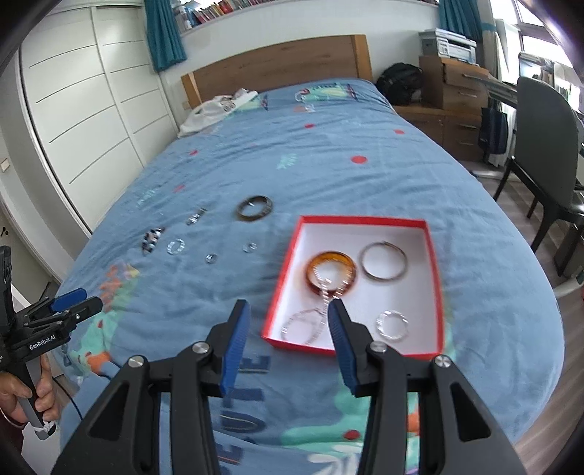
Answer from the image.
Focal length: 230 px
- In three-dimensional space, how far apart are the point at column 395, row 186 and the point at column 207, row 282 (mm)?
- 408 mm
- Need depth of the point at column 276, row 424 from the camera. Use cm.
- 20 cm
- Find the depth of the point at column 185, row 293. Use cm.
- 35 cm
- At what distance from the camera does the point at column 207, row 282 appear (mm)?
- 357 mm
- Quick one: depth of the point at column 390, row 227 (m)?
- 0.32 m
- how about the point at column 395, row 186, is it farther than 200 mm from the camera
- yes
